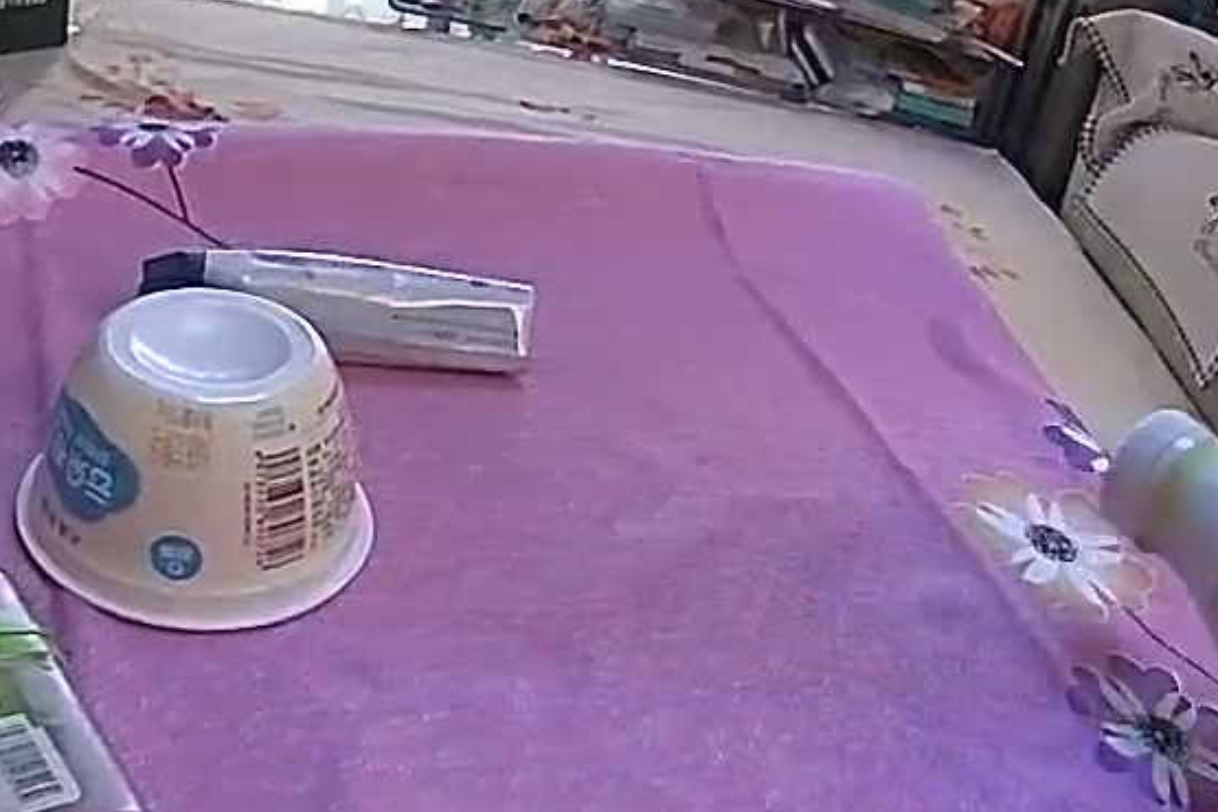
Q1. Does the width of the white cup seen at (187, 490) exceed 40 mm? (yes/no)
A1. yes

Q2. Say right or left: which way should the white cup seen at (187, 490) move to be centred horizontally in this photo?
A2. right

